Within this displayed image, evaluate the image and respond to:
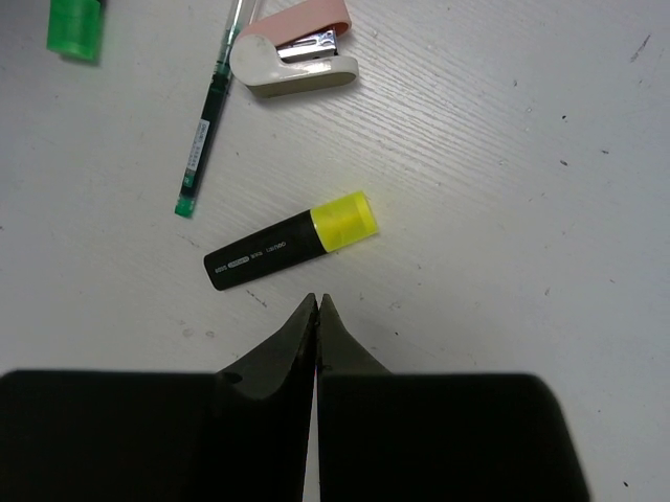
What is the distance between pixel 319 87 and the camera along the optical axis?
0.763 feet

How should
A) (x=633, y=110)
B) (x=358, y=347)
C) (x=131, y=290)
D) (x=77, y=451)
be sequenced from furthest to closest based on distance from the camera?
(x=131, y=290) → (x=633, y=110) → (x=358, y=347) → (x=77, y=451)

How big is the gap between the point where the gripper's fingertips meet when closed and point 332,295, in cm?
10.5

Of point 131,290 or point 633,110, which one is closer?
point 633,110

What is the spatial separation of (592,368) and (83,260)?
1.076 ft

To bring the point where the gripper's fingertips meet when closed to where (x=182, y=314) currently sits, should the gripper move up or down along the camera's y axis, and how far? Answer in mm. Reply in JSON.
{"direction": "down", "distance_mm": 21}

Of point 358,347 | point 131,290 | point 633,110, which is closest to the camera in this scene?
point 358,347

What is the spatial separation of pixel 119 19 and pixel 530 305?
0.298m

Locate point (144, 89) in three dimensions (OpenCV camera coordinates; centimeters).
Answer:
(-11.5, -10.2, 24.7)

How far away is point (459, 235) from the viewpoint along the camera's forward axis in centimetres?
24.0

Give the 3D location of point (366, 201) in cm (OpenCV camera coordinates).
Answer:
(1.8, -3.3, 24.0)

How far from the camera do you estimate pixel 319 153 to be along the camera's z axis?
0.241m

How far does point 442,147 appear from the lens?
234mm

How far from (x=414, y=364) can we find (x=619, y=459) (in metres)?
0.140

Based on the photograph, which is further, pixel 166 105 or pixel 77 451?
pixel 166 105

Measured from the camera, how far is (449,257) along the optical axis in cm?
24.3

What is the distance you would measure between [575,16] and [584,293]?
0.152 m

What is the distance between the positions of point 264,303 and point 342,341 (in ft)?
0.545

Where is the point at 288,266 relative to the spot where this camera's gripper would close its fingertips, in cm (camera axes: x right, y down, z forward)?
(-2.2, -1.1, 9.5)

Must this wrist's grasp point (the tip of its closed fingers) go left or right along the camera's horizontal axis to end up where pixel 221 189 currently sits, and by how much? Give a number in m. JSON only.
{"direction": "left", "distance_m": 0.063}

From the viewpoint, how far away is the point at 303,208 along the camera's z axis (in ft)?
0.812

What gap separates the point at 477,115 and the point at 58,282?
28.7 centimetres

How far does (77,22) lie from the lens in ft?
0.757

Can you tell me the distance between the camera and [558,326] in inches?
9.53

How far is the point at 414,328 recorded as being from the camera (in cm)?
25.1

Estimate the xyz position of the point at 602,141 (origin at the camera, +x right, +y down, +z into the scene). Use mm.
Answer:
(148, -64, 224)

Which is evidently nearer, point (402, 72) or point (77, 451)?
point (77, 451)
